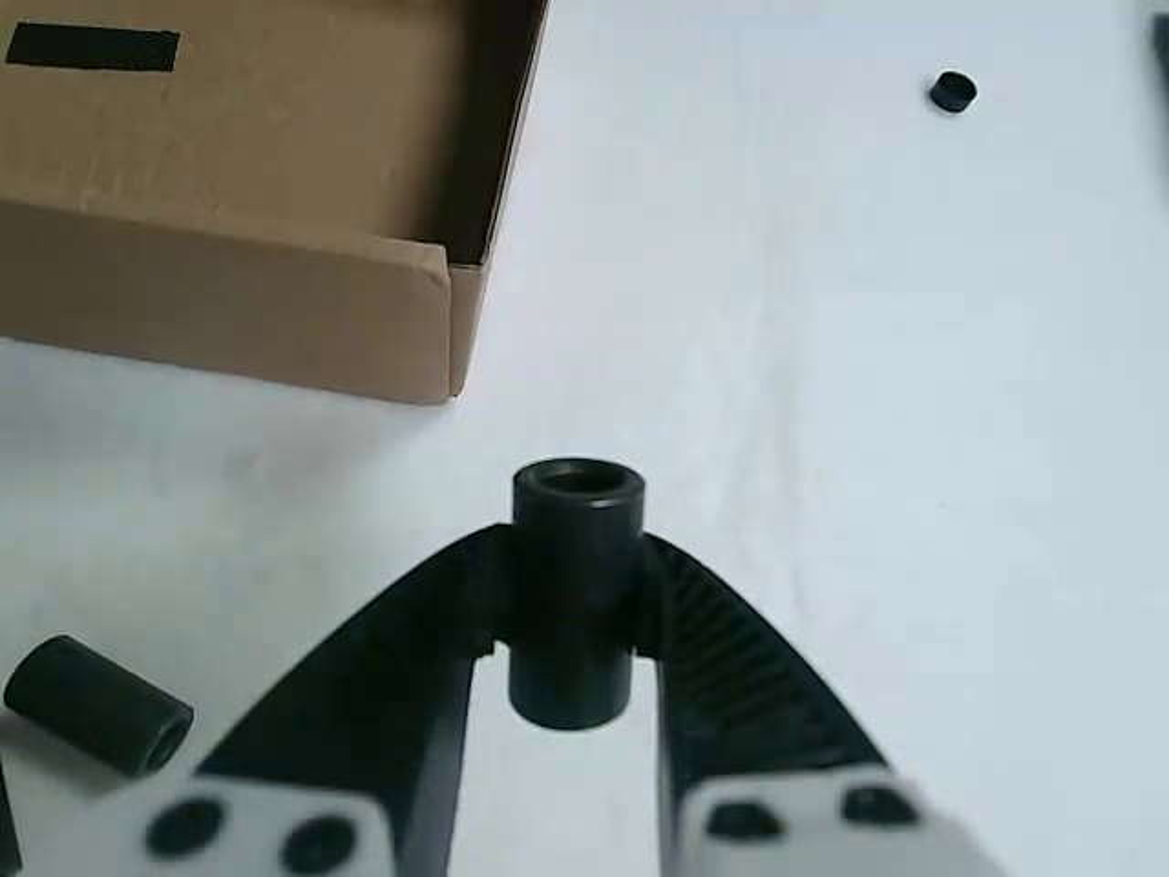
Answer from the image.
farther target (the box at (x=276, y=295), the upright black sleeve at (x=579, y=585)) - the box
